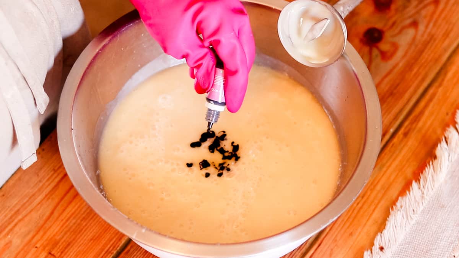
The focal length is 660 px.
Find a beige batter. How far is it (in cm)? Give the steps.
Location: (251, 184)
Endpoints: (98, 156), (339, 160)
Size in pixels = √((339 - 98)² + (160 - 156)²) = 241 px
Actual size ≈ 29.0 cm
Distance from the camera = focal length × actual size / size in pixels = 660 × 29.0 / 241 = 79.4 cm
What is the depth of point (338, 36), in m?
0.737
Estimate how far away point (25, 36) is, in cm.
69.3
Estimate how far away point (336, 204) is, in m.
0.666
